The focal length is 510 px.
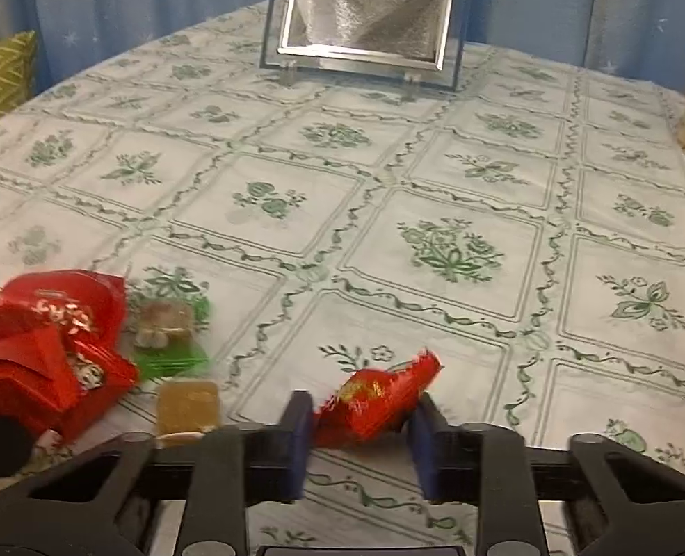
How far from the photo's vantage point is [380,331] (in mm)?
205

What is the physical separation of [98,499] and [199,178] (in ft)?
0.835

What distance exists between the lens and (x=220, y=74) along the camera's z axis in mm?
450

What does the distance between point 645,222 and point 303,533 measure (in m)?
0.247

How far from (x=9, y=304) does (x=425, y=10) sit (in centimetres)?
36.4

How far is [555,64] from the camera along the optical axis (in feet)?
1.737

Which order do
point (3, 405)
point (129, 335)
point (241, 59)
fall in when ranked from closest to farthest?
1. point (3, 405)
2. point (129, 335)
3. point (241, 59)

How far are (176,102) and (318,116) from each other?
5.00 inches

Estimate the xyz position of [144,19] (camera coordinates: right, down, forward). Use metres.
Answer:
(-0.355, -0.461, 0.804)

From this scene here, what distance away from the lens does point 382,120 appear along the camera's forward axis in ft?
1.182

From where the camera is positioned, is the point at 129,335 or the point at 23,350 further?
the point at 129,335

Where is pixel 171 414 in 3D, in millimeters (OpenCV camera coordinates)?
(-56, 44, 160)

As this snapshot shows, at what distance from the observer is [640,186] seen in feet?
0.975

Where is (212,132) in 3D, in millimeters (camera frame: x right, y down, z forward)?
(-91, -101, 348)

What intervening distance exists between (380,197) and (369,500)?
0.171 m

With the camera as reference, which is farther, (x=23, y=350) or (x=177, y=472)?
(x=23, y=350)

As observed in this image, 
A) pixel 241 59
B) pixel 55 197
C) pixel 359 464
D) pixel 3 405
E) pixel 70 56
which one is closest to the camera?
pixel 3 405

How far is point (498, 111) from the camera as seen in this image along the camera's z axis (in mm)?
385

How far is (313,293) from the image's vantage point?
22.2cm

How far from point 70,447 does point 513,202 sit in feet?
0.804

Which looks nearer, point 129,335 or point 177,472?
point 177,472

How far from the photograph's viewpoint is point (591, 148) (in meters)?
0.341

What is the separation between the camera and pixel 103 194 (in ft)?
0.952
